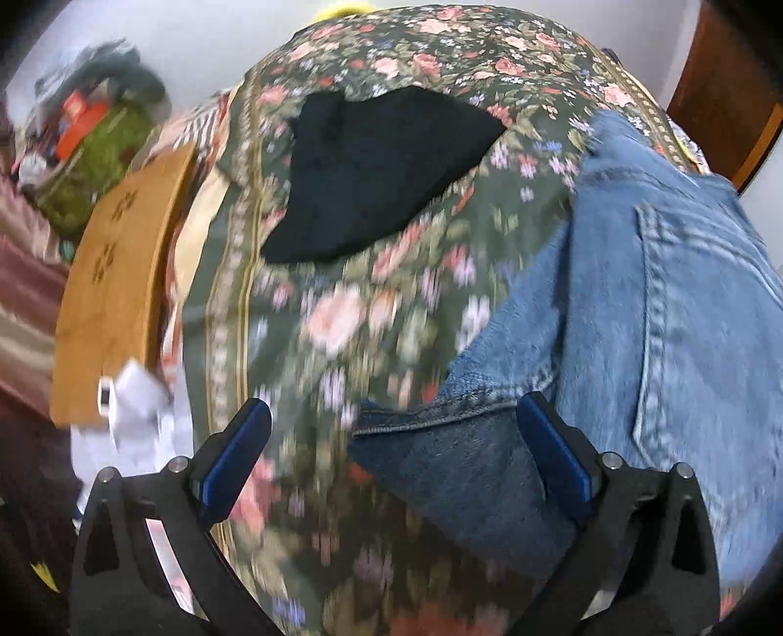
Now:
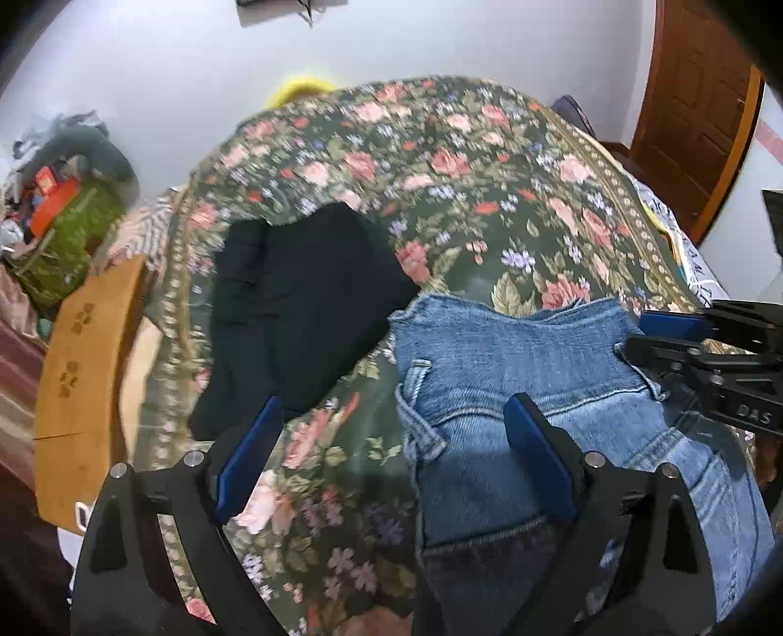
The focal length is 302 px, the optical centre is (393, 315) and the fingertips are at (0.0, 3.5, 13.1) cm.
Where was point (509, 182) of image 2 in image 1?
[566, 83]
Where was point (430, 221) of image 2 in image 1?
[508, 94]
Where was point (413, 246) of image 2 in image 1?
[495, 108]
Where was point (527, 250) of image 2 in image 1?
[587, 123]
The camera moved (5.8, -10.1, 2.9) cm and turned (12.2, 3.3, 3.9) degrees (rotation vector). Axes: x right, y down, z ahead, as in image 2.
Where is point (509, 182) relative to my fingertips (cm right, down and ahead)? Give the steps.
Match in image 1: (566, 83)
Lens distortion: too large to triangulate
Depth by eye ~ 28.2 cm
Right of the camera ~ 12.3 cm
Down from the camera ~ -14.1 cm
From the fingertips = (right, down, depth) - fingertips = (12.3, -14.1, 28.2) - (0.0, 3.5, 13.1) = (12.3, -17.6, 15.1) cm
Would the fingertips close on that exact spot? no
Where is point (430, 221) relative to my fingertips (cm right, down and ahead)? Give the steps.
Match in image 1: (508, 94)
Lens distortion: too large to triangulate
Depth by eye ~ 26.0 cm
Right of the camera ~ 3.4 cm
Down from the camera ~ -8.3 cm
From the fingertips = (right, down, depth) - fingertips = (3.4, -8.3, 26.0) - (0.0, 3.5, 13.1) = (3.4, -11.8, 12.9) cm
Would the fingertips close on that exact spot? no
